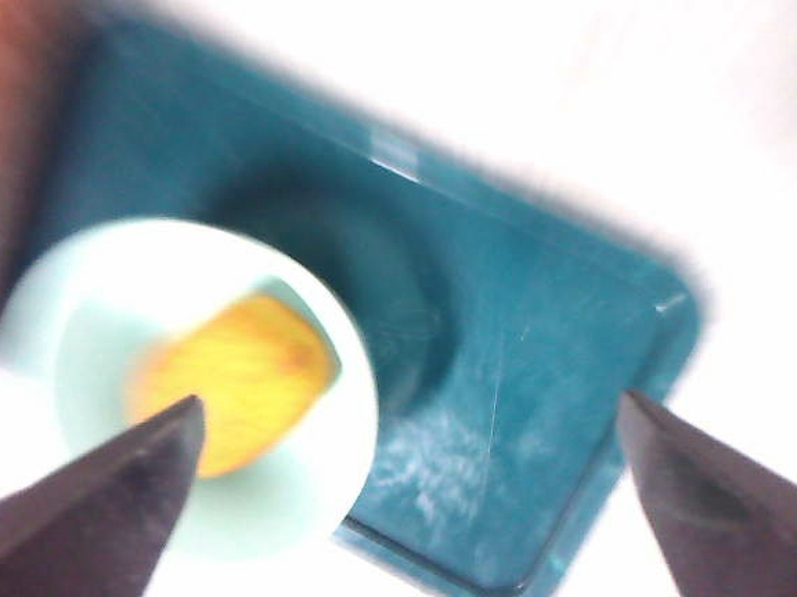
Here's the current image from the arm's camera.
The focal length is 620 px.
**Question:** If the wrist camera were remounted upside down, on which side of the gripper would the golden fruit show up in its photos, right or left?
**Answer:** right

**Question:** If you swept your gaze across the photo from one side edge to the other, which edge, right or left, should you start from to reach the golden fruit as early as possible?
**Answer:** left

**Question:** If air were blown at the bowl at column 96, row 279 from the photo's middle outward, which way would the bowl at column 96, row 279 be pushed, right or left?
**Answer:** left

